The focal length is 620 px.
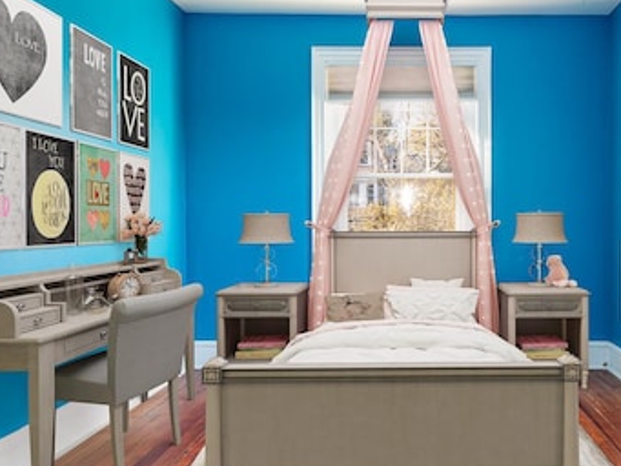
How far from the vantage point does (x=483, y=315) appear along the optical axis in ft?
15.6

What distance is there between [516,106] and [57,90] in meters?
3.54

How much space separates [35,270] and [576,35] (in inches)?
178

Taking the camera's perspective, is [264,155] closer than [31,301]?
No

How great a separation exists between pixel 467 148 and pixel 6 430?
3.60 metres

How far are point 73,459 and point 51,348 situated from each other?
1.07 metres

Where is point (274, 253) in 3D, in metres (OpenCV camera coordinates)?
(-0.29, 0.18, 5.61)

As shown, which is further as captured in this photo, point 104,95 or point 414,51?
point 414,51

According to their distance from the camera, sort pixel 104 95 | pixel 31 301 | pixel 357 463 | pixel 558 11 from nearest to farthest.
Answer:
pixel 357 463, pixel 31 301, pixel 104 95, pixel 558 11

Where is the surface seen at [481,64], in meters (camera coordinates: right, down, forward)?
(1.51, -1.49, 5.29)

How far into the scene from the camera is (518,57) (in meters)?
5.25

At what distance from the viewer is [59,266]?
381 cm

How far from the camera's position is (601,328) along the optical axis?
5117 millimetres

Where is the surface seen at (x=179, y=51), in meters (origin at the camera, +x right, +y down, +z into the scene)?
(-1.08, -1.55, 5.55)

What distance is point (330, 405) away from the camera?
2276mm

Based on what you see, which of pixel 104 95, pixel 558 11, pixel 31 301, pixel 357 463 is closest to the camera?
pixel 357 463

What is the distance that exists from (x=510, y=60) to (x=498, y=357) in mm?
3172

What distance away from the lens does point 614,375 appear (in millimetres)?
4873

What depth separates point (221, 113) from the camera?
5643 millimetres

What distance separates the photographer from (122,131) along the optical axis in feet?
14.8

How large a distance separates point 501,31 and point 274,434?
4283 millimetres

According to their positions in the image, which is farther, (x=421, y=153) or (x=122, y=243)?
(x=421, y=153)

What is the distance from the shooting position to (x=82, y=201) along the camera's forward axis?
4034mm
